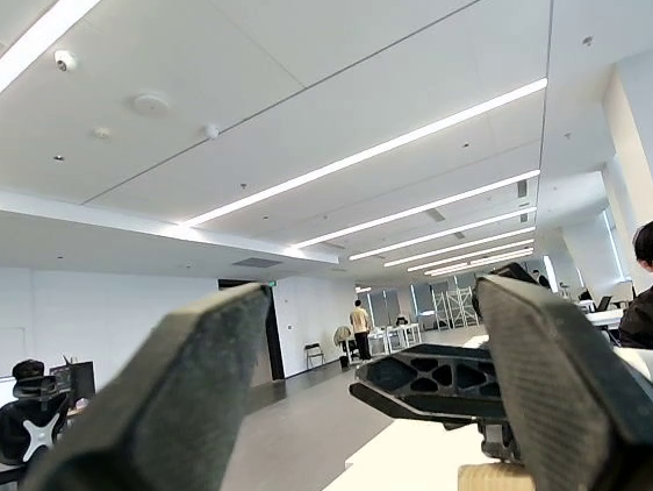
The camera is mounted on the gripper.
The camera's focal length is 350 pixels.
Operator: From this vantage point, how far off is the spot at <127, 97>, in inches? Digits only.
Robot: 81.6
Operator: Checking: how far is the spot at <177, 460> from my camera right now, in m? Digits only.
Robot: 0.054
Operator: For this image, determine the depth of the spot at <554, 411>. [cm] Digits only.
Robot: 5.7
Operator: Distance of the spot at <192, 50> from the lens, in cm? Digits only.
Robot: 184.6
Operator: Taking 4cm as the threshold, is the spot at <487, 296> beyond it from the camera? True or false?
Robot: true
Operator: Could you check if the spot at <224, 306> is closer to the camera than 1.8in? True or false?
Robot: false
